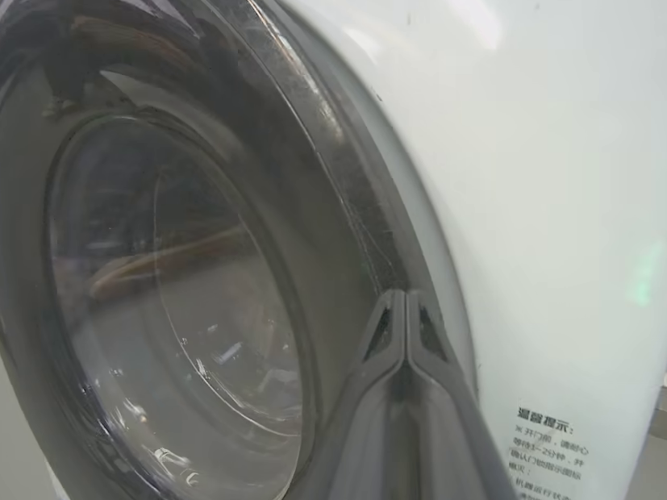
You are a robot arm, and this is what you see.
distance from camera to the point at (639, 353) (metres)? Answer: Looks like 0.112 m.
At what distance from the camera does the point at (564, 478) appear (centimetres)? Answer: Roughly 13.4 cm from the viewpoint.
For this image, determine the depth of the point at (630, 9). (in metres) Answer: About 0.096 m.
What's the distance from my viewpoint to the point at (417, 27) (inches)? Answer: The depth is 5.2 in.
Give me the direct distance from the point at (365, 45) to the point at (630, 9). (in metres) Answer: I'd say 0.087 m.
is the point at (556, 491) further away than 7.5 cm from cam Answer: yes
